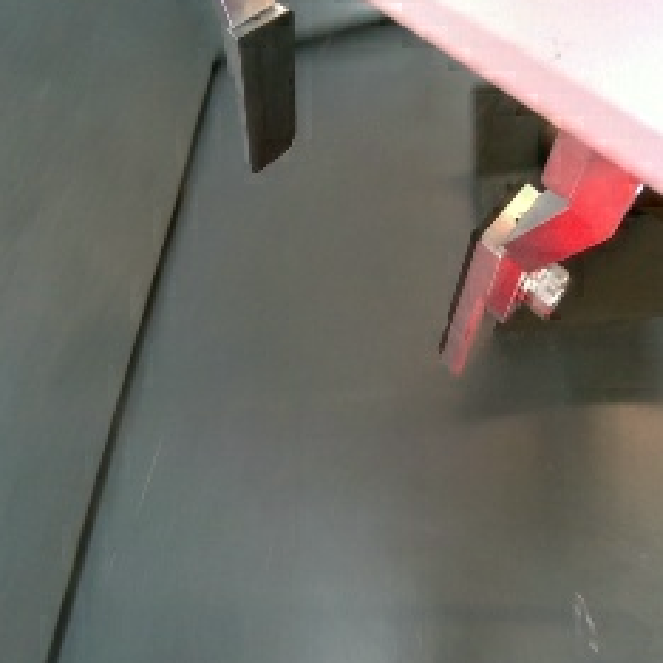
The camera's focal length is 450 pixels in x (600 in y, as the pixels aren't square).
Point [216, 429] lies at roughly 24.1 cm from the camera.
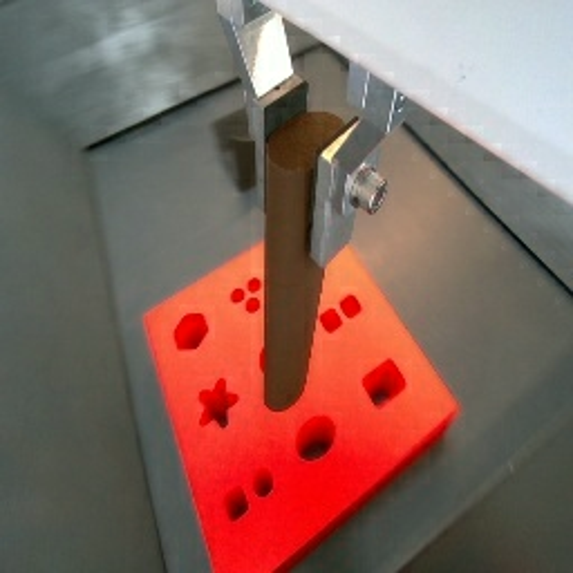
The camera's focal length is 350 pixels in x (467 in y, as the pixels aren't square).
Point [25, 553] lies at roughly 25.1 cm from the camera.
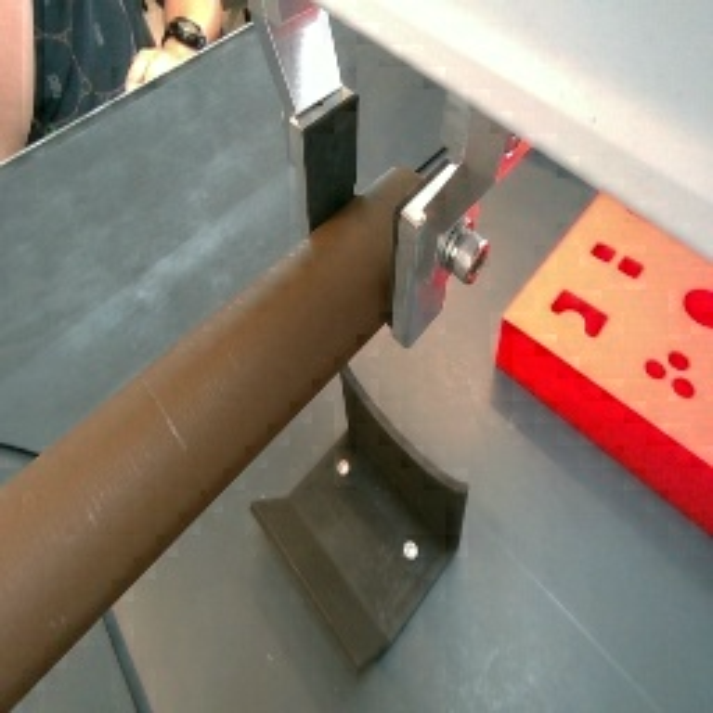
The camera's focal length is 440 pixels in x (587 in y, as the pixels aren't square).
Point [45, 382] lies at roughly 40.7 cm from the camera.
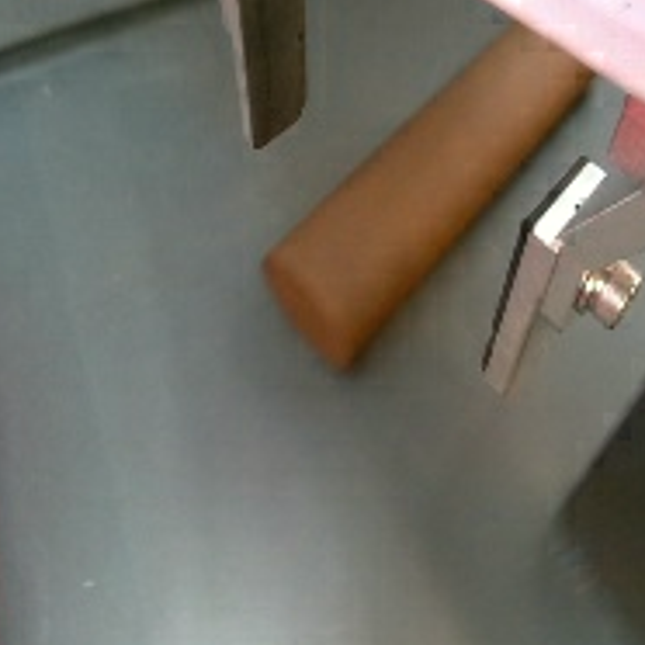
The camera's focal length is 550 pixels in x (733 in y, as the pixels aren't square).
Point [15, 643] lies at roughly 12.5 cm from the camera.
